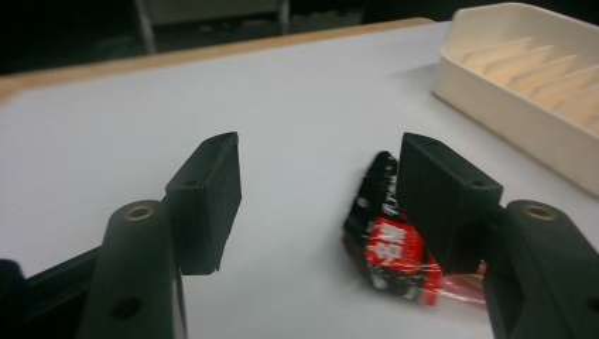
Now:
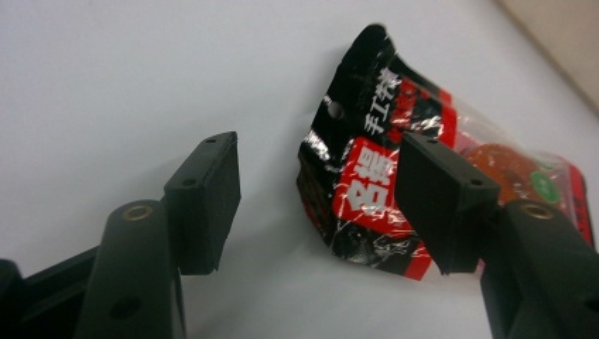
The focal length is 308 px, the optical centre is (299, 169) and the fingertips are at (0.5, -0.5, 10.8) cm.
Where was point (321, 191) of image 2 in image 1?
[357, 248]
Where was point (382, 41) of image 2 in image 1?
[389, 160]
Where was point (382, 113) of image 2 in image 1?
[394, 202]
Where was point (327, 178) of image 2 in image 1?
[361, 242]
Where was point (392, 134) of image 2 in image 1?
[403, 214]
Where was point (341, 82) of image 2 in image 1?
[365, 186]
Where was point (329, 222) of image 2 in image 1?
[365, 267]
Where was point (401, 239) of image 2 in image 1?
[415, 273]
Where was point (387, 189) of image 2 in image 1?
[402, 246]
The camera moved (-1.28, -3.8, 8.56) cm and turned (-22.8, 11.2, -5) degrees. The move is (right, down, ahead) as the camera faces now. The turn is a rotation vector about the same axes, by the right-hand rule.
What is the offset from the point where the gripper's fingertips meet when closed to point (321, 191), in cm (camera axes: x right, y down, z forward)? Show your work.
Same point in image 1: (357, 248)
Lens distortion: small
Without the rotation = (357, 248) rotated by (22.8, -11.2, 5) degrees = (293, 125)
Disparity in y = 125 - 191 = -66 px
Pixels from centre = 125 - 169 = -44 px
Depth = (focal length × move down - pixels from centre × move ahead) / disparity = (308 × (-3.8) - (-44) × 8.56) / (-66) = (-1170.4 - (-376.64)) / (-66) = -793.76 / (-66) = 12.0 cm
Right of the camera = (x - centre x) × depth / focal length = (321 - 299) × 12.0 / 308 = 0.9 cm
Down from the camera = (y - centre y) × depth / focal length = (191 - 169) × 12.0 / 308 = 0.9 cm
Offset = (right, down, depth) - fingertips = (0.9, 0.9, 12.0) - (0.5, -0.5, 10.8) = (0.4, 1.4, 1.2) cm
If I closed now, would that point be between the fingertips? maybe
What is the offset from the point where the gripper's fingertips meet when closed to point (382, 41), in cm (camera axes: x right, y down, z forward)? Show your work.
Same point in image 1: (389, 160)
Lens distortion: small
Without the rotation = (389, 160) rotated by (22.8, -11.2, 5) degrees = (337, 38)
Disparity in x = 337 - 382 = -45 px
Pixels from centre = 337 - 299 = 38 px
Depth = (focal length × move right - pixels from centre × move ahead) / disparity = (308 × (-1.28) - 38 × 8.56) / (-45) = (-394.24 - 325.28) / (-45) = -719.52 / (-45) = 16.0 cm
Right of the camera = (x - centre x) × depth / focal length = (382 - 299) × 16.0 / 308 = 4.3 cm
Down from the camera = (y - centre y) × depth / focal length = (41 - 169) × 16.0 / 308 = -6.6 cm
Offset = (right, down, depth) - fingertips = (4.3, -6.6, 16.0) - (0.5, -0.5, 10.8) = (3.8, -6.1, 5.2) cm
If I closed now, would that point be between the fingertips? no
